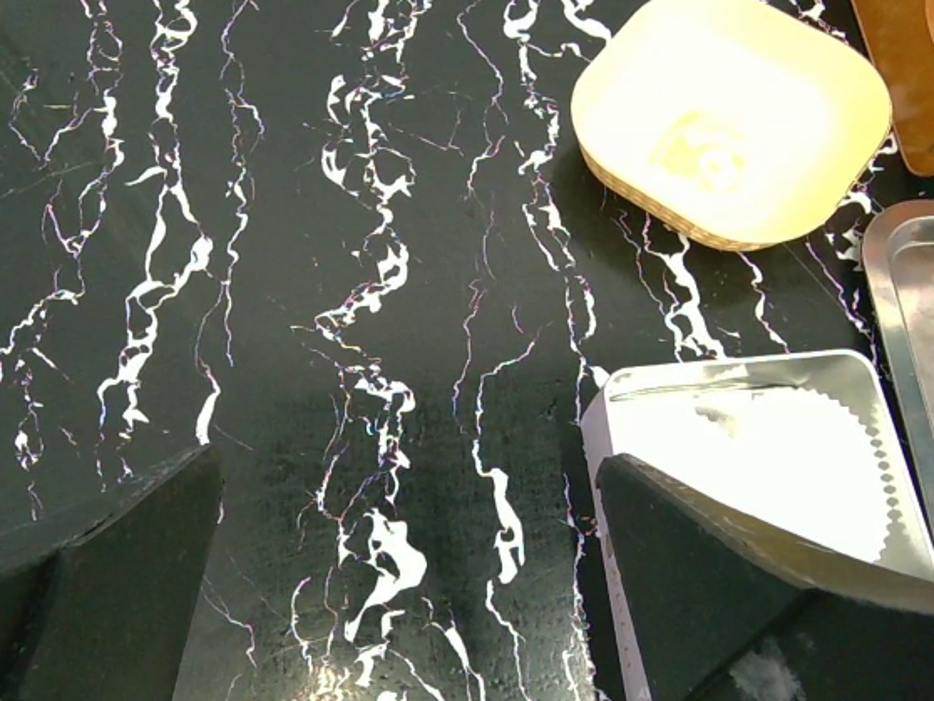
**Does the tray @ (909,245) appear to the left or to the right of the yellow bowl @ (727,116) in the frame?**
right

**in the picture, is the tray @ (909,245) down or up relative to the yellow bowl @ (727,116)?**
down

